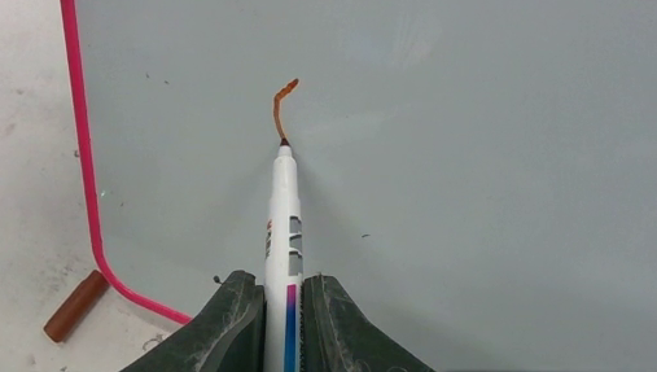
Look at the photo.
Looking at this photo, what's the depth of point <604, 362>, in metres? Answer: 0.191
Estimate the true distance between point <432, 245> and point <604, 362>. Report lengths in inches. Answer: 2.7
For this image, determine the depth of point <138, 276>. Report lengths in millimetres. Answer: 266
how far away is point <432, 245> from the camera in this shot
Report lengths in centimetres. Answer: 19.6
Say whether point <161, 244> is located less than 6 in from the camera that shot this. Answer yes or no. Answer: no
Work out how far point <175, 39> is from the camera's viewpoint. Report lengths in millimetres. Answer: 197
